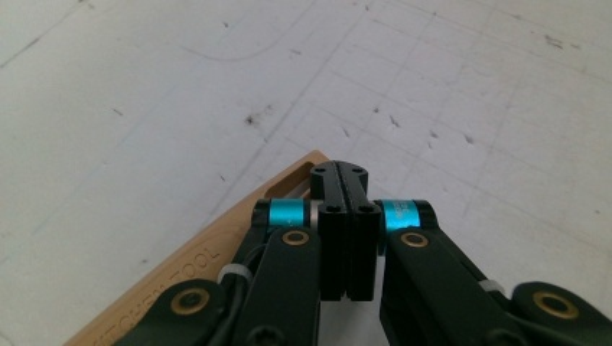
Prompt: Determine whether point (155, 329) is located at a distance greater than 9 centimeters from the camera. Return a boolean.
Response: False

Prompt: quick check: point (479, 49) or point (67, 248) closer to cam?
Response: Point (67, 248)

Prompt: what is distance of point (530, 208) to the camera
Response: 11.4 centimeters

